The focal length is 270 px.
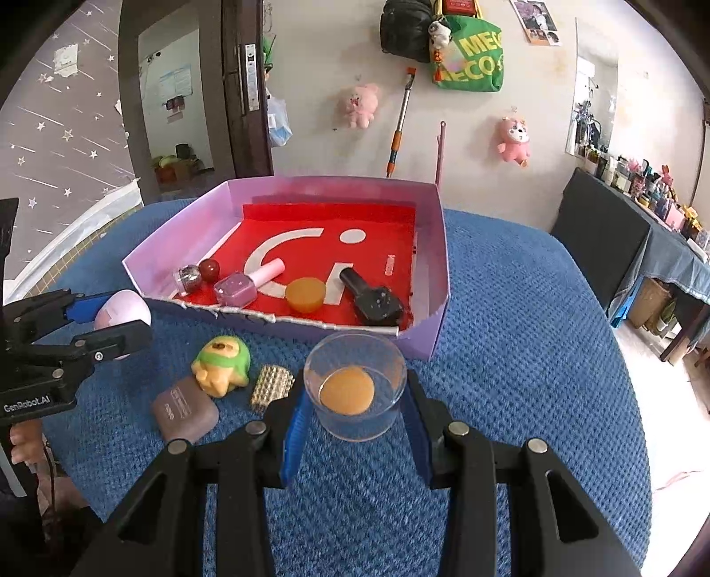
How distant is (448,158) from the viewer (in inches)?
45.10

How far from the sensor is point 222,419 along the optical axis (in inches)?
6.65

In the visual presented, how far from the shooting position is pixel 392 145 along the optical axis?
106.3cm

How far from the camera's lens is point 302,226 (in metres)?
0.359

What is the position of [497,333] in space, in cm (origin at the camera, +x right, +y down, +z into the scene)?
(13.0, 2.3, 22.5)

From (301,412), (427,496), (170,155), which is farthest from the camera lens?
(170,155)

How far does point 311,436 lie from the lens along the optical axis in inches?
6.46

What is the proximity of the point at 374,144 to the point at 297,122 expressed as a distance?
43.7 cm

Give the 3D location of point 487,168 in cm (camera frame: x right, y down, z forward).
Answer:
(66.3, -70.0, 112.5)

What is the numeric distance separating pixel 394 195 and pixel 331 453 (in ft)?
0.988

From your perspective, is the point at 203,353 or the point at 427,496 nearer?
the point at 427,496

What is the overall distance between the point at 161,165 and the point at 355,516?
500.4 centimetres

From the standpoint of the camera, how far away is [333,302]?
0.832 ft

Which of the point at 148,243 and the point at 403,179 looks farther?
the point at 403,179

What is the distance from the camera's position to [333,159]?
1296 millimetres

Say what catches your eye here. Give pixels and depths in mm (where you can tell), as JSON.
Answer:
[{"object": "clear cup", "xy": [355, 386]}, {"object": "blue table cover", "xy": [510, 355], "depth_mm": 205}, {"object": "brown pouch", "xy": [187, 413], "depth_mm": 152}, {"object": "purple tray", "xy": [437, 266]}, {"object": "gold beaded cube", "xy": [272, 385], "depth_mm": 167}]

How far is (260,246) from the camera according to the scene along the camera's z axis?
331 mm

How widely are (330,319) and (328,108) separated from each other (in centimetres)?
133.6
